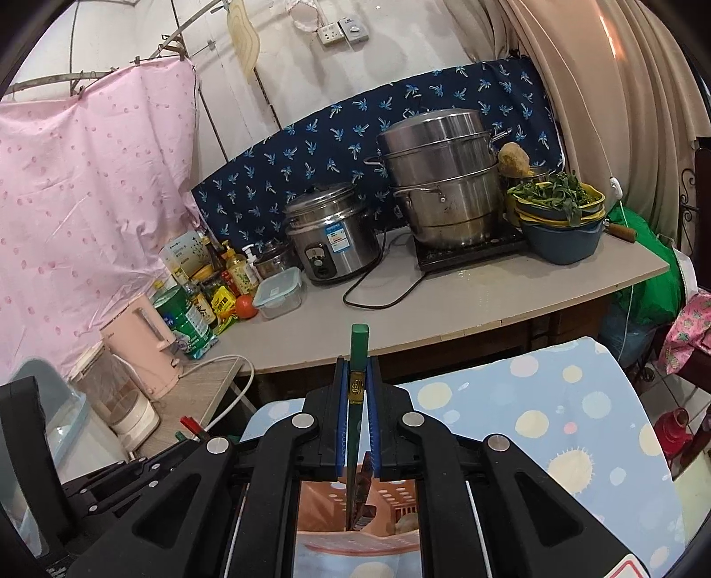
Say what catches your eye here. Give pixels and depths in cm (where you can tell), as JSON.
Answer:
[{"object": "green chopstick", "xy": [359, 342]}, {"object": "perforated holder", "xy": [391, 497], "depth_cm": 23.6}]

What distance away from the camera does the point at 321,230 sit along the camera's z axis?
72.2 centimetres

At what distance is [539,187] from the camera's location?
0.464 metres

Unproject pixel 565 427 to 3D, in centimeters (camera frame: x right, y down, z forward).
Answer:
(27.2, 16.9, 25.3)

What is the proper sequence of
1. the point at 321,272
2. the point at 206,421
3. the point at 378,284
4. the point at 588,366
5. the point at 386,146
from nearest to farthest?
1. the point at 588,366
2. the point at 206,421
3. the point at 386,146
4. the point at 378,284
5. the point at 321,272

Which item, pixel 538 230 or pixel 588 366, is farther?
pixel 538 230

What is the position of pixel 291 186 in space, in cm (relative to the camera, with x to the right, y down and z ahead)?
(-24.8, -42.2, 95.7)

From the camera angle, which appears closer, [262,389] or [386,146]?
[386,146]

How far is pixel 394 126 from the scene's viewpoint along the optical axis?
1.761 ft

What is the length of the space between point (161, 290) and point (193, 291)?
13.2 centimetres

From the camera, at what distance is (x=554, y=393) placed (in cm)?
30.5

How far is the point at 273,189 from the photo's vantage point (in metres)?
0.969

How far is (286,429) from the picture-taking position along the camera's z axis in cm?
7.3

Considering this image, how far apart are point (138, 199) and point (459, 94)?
3.919 feet

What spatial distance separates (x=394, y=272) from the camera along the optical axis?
75.0 centimetres

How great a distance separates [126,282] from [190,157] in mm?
628

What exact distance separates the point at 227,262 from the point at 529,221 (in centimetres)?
96.1

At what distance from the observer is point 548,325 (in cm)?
59.0
